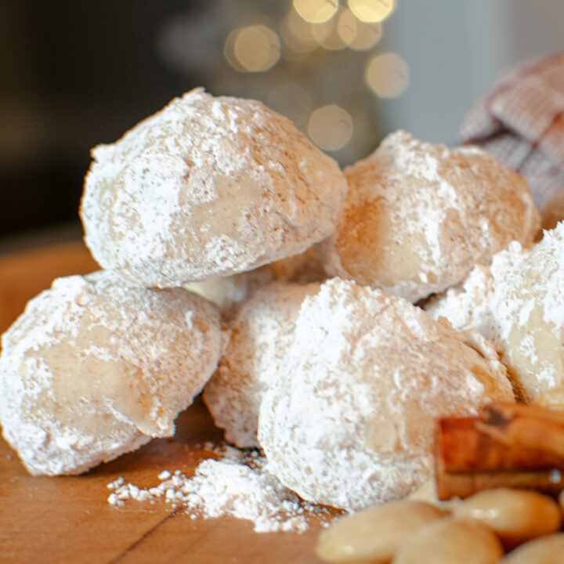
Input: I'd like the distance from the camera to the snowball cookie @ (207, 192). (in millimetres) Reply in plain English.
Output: The depth of the snowball cookie @ (207, 192) is 162 mm.
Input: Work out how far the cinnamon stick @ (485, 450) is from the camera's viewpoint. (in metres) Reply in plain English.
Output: From the viewpoint of this photo, the cinnamon stick @ (485, 450) is 0.132 m away.
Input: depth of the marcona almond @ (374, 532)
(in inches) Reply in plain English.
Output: Measured from the camera, the marcona almond @ (374, 532) is 5.2 in away.
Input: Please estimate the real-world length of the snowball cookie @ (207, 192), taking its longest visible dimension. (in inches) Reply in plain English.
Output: The physical length of the snowball cookie @ (207, 192) comes to roughly 1.7 in.
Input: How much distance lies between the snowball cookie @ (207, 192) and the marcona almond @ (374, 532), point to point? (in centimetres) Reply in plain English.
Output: The distance separating the snowball cookie @ (207, 192) and the marcona almond @ (374, 532) is roughly 6.0 cm.
